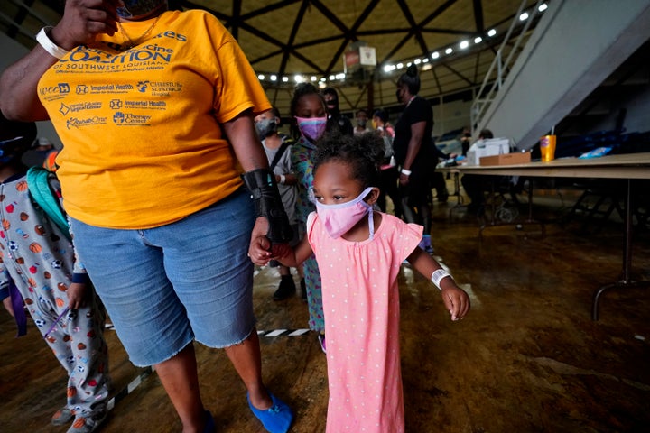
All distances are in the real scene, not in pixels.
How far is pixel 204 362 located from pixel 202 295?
103 centimetres

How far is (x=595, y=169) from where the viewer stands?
4.97ft

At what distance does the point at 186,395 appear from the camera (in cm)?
105

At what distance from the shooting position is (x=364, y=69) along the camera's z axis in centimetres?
920

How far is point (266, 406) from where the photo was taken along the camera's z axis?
118cm

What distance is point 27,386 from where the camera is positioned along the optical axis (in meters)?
1.63

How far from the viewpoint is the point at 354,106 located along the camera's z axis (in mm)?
17547

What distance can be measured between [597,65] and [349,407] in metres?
4.17

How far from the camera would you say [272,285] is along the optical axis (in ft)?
9.15

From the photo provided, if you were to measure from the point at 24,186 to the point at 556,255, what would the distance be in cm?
404

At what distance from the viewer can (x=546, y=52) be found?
12.1 ft

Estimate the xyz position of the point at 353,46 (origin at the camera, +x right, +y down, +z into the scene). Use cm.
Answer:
(90, -537, 858)

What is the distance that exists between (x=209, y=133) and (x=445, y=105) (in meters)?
18.2

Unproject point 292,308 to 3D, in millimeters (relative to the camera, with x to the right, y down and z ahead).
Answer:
(-277, 772, 2289)

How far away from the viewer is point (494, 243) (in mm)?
3346

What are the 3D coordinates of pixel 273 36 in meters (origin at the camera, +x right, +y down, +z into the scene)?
(-1.91, -6.76, 10.20)

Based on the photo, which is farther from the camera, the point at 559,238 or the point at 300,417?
the point at 559,238

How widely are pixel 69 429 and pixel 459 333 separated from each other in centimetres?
207

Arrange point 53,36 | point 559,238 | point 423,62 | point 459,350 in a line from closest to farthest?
point 53,36 < point 459,350 < point 559,238 < point 423,62

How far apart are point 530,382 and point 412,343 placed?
0.57 meters

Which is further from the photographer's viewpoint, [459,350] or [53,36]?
[459,350]

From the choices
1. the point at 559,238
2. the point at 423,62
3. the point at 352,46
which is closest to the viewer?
the point at 559,238
